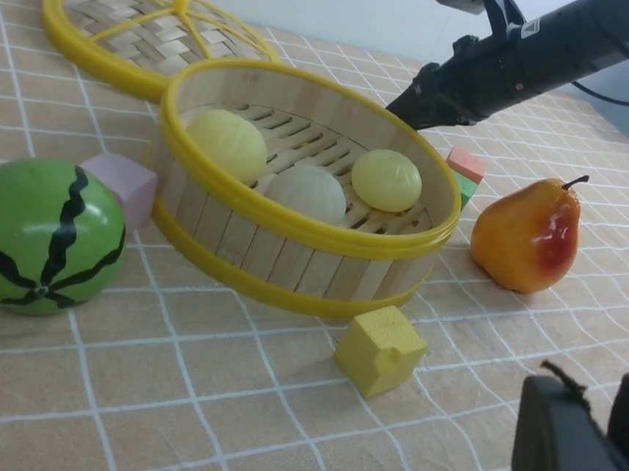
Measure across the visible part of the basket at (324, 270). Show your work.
Physical size ≈ 19.1 cm
Edge pixels: (159, 131), (436, 253)
Size in the image = √((436 − 159)² + (253 − 131)²) = 303 px
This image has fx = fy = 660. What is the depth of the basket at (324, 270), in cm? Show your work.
Depth = focal length × physical size ÷ size in the image = 660 × 19.1 ÷ 303 = 41.6 cm
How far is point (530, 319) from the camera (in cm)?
51.8
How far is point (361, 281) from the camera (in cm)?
41.0
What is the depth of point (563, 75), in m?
0.502
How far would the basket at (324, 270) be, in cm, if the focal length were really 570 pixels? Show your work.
Depth = focal length × physical size ÷ size in the image = 570 × 19.1 ÷ 303 = 35.9 cm
